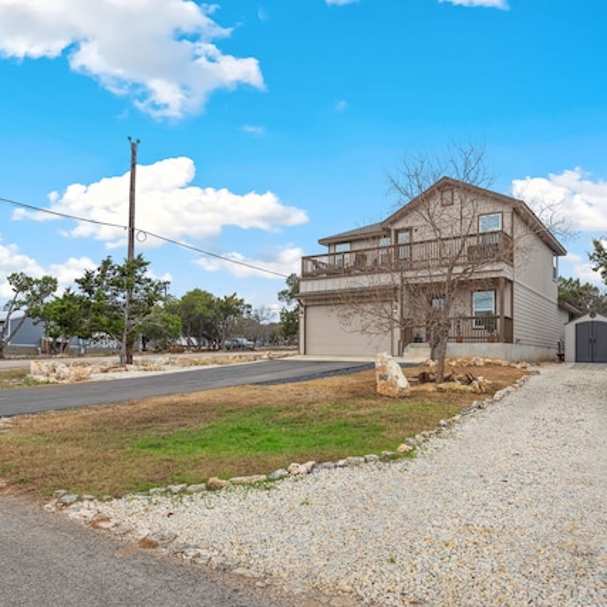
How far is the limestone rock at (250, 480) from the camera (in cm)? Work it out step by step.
Edges: (229, 482), (267, 478)
Real size ≈ 40.5 cm
Size in pixels = √((267 - 229)² + (482 - 478)²) = 38 px
Focal length ≈ 530 px
Distance from the camera = focal length × real size / size in pixels = 530 × 40.5 / 38 = 564.9 cm
